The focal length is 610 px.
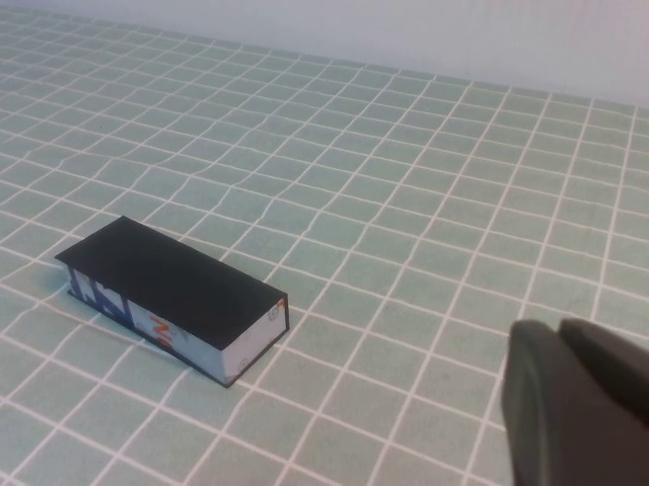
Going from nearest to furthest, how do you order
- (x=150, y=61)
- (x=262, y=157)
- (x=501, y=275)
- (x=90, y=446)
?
1. (x=90, y=446)
2. (x=501, y=275)
3. (x=262, y=157)
4. (x=150, y=61)

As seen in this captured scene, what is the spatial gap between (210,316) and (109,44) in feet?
2.35

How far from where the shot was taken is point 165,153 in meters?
0.70

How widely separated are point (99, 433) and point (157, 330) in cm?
7.9

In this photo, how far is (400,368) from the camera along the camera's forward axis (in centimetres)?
44.2

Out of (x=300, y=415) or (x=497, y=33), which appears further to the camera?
(x=497, y=33)

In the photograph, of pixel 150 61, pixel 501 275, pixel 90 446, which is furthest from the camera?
pixel 150 61

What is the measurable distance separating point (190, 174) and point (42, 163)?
17.1cm

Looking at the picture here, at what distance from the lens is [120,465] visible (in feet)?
1.26

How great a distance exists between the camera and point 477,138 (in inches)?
28.04

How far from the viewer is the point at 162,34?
1.01 m

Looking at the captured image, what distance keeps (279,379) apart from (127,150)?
0.39m

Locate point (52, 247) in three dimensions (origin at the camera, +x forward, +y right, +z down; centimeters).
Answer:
(56.7, -24.7, -0.8)

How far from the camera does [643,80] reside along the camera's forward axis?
72.6 centimetres

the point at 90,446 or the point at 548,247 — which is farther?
the point at 548,247

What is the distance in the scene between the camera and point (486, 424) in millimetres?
403

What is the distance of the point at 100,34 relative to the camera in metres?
1.02

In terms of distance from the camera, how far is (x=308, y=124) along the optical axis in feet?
2.46

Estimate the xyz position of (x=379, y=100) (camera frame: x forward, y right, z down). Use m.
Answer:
(0.796, 0.074, -0.201)

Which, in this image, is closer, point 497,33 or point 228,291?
point 228,291

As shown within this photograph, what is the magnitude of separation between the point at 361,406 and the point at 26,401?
0.23 meters

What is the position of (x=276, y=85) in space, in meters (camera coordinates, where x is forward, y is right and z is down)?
(0.845, -0.063, -0.234)

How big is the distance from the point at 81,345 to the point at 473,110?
0.54m
